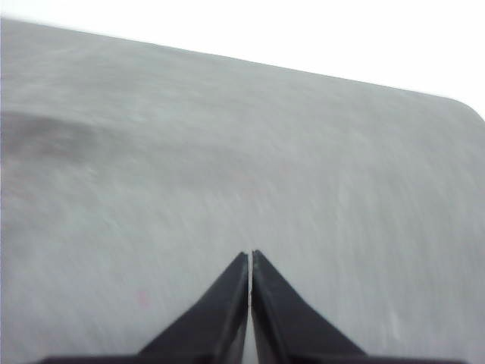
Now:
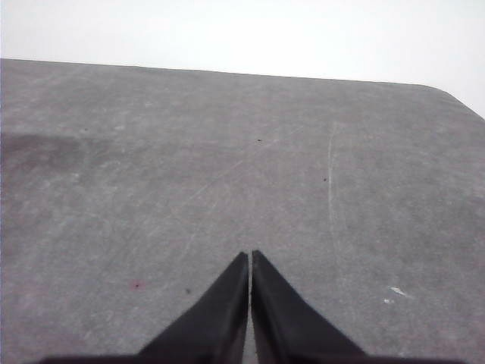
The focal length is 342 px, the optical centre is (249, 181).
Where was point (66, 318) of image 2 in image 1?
[74, 332]
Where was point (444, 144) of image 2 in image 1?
[464, 172]
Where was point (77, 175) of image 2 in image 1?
[92, 171]
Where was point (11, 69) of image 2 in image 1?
[32, 36]
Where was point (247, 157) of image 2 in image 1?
[262, 166]
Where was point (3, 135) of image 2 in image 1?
[19, 115]
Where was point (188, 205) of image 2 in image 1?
[199, 217]
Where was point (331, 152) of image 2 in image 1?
[348, 170]
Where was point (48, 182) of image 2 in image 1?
[63, 176]
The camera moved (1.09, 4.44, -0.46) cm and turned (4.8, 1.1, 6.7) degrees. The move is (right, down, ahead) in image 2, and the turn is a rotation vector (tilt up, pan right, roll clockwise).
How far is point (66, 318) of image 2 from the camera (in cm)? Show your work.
Same point in image 1: (74, 332)
Lens distortion: small
With the camera's turn undone = (74, 332) rotated by (-4.8, -1.1, -6.7) degrees = (79, 391)
Shift in y = 391 - 318 = 73 px
Pixels from centre = 391 - 181 = 210 px
Depth = (focal length · move down - pixels from centre · move ahead) / shift = (342 · 4.44 - 210 · (-0.46)) / 73 = (1518.48 - (-96.6)) / 73 = 1615.08 / 73 = 22.1 cm
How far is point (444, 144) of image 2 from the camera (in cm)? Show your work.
Same point in image 1: (464, 172)
Lens distortion: small
With the camera's turn undone = (464, 172) rotated by (-4.8, -1.1, -6.7) degrees = (454, 176)
Shift in y = 176 - 144 = 32 px
Pixels from centre = 176 - 181 = -5 px
Depth = (focal length · move down - pixels from centre · move ahead) / shift = (342 · 4.44 - (-5) · (-0.46)) / 32 = (1518.48 - 2.3) / 32 = 1516.18 / 32 = 47.4 cm
